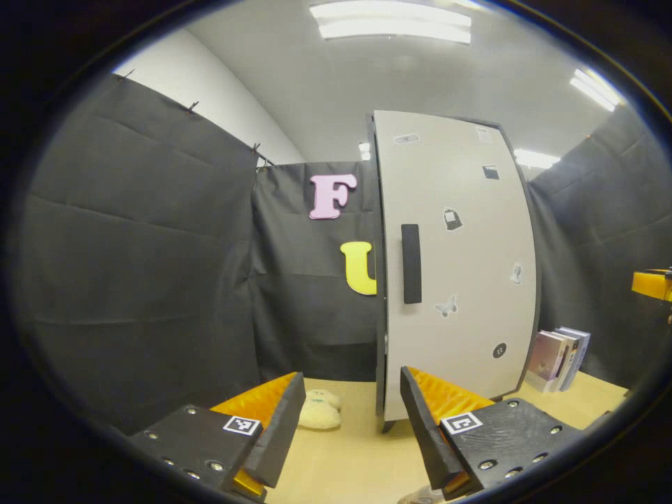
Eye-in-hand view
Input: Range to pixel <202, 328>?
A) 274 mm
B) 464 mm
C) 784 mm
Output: C
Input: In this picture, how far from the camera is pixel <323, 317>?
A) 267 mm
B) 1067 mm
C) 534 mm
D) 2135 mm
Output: B
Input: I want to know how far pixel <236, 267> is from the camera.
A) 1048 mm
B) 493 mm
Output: A
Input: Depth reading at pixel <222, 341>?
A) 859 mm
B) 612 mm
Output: A
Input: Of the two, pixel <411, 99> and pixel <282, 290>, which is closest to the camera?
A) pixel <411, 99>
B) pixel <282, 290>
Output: B
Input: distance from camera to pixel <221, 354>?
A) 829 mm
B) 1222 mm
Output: A
